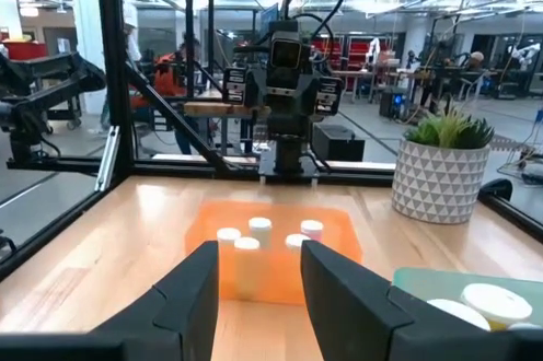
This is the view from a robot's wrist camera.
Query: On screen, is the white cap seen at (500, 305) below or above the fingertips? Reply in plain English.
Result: The white cap seen at (500, 305) appears below the fingertips in the frame.
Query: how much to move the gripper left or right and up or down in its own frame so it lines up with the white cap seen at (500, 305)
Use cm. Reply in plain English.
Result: The sideways and vertical offset from the gripper's axis to the white cap seen at (500, 305) is 20.2 centimeters to the right and 12.2 centimeters down.
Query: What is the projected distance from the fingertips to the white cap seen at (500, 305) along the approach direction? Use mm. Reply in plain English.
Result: Counting only the direction the gripper points, the white cap seen at (500, 305) is ahead of the jaw tips by 136 millimeters.
